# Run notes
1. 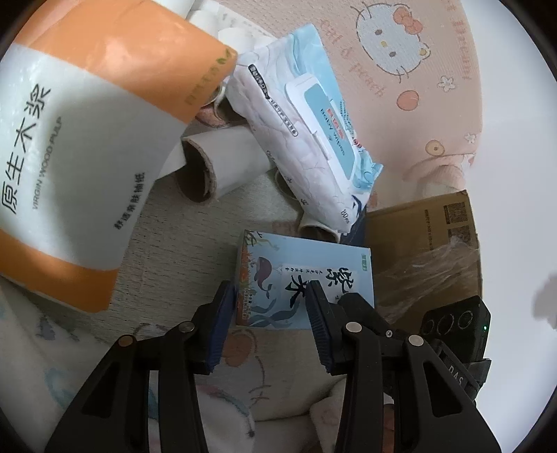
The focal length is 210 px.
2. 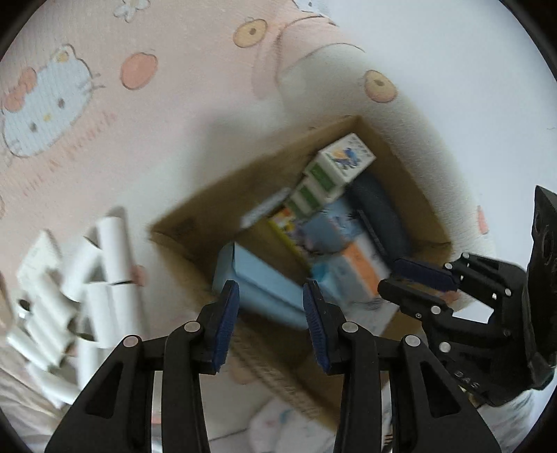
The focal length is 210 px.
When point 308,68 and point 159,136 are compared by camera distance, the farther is point 159,136.
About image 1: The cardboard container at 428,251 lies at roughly 255 mm from the camera.
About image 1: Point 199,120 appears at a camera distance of 157 mm.
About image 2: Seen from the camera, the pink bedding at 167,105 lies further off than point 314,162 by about 51 mm.
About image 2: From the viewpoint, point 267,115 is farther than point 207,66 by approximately 127 mm.
